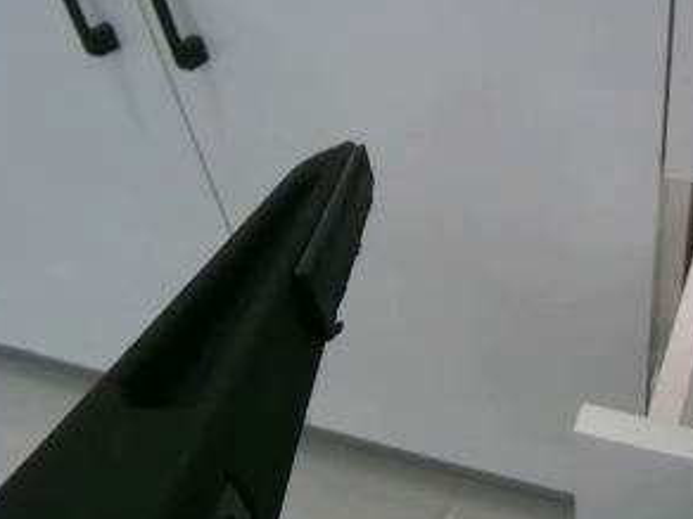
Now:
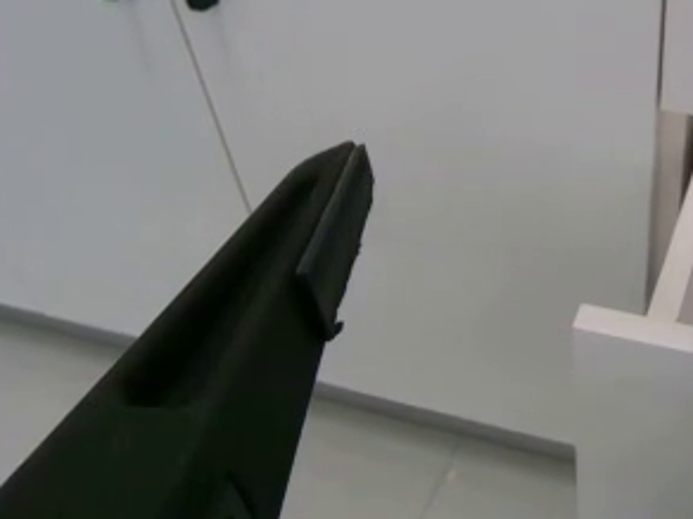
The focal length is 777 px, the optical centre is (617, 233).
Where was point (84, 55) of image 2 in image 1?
[72, 107]
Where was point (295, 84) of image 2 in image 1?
[288, 141]
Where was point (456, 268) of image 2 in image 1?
[455, 323]
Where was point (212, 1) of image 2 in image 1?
[201, 59]
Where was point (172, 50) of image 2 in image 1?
[160, 105]
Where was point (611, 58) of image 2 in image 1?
[613, 125]
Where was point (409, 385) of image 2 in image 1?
[407, 432]
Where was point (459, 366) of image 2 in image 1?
[457, 415]
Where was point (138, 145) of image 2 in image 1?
[129, 195]
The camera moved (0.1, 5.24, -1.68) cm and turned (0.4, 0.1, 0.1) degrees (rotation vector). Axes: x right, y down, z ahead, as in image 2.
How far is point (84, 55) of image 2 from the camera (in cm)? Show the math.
Match in image 1: (72, 107)
Lens distortion: too large to triangulate
Depth by eye ≈ 65.4 cm
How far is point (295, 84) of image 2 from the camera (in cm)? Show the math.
Match in image 1: (288, 141)
Lens distortion: small
Corrected for the turn = (288, 141) rotated by (-0.4, -0.1, -0.1) degrees = (287, 147)
Parallax in y = 147 − 84 = 63 px
Pixels from centre = 147 − 233 = -86 px
Depth = (focal length × move down − pixels from centre × move ahead) / parallax = (777 × 5.24 − (-86) × (-1.68)) / 63 = (4071.48 − 144.48) / 63 = 3927 / 63 = 62.3 cm
